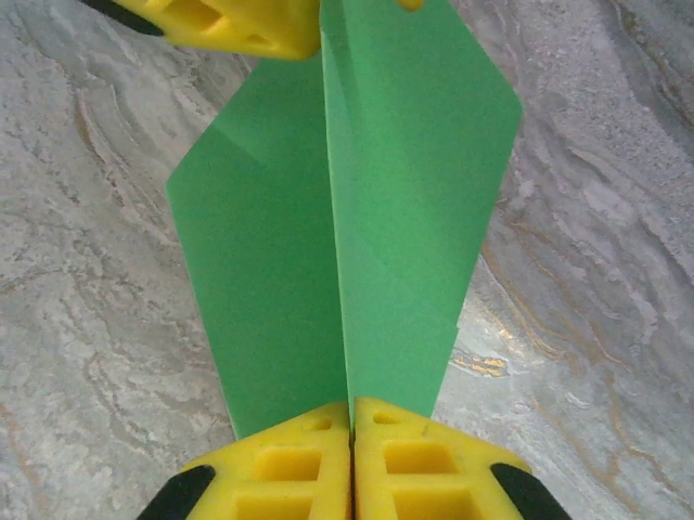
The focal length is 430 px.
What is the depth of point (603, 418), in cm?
13.3
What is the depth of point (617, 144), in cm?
18.1
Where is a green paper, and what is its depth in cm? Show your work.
Pixel: (408, 107)
Opposite edges: (179, 232), (496, 193)
Apparent span = sqrt((496 - 179)**2 + (232 - 193)**2) = 319 px
Actual span ~ 10.9 cm
Distance = focal length * actual span / apparent span = 430 * 10.9 / 319 = 14.7 cm
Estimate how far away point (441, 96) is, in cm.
16.3
